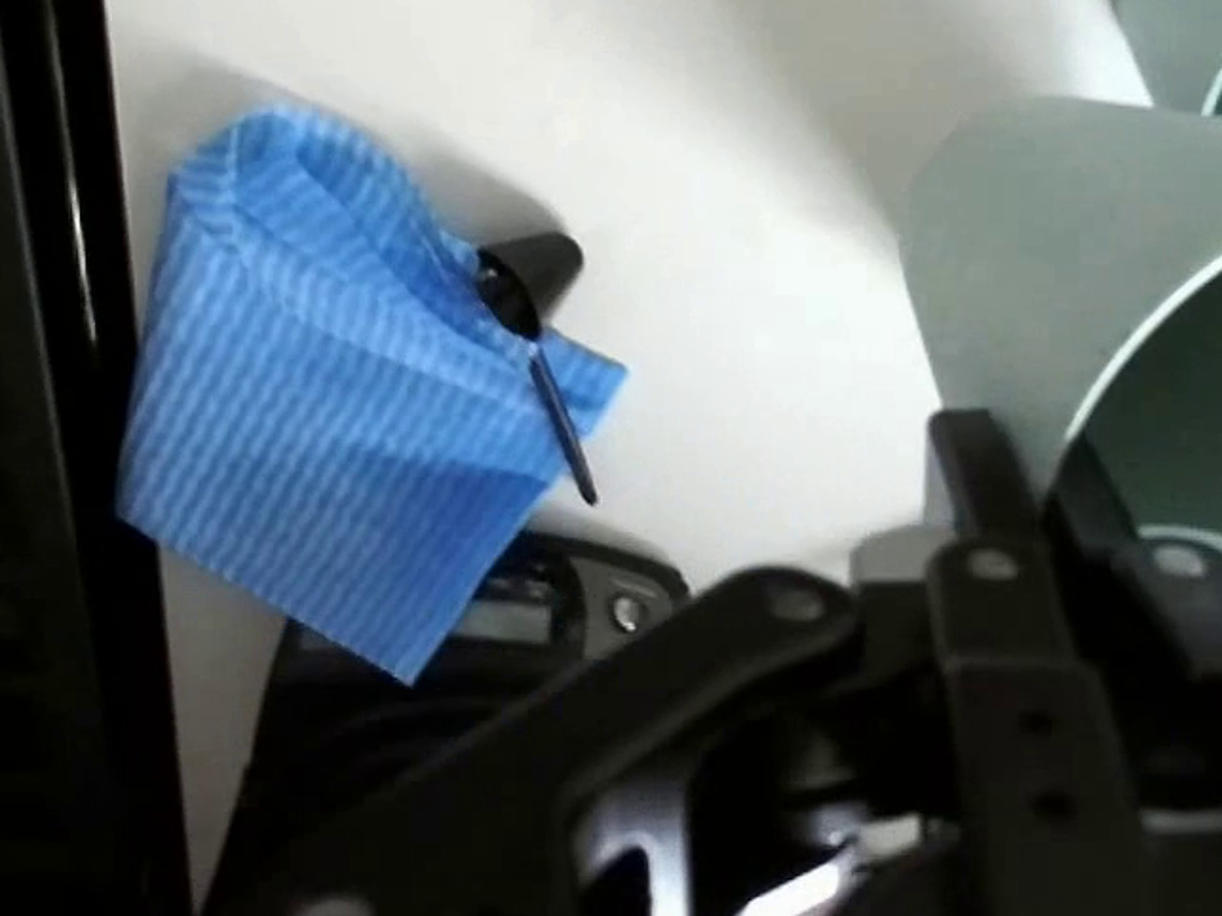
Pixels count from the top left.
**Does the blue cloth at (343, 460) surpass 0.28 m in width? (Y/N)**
N.

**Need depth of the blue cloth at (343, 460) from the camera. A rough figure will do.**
48 cm.

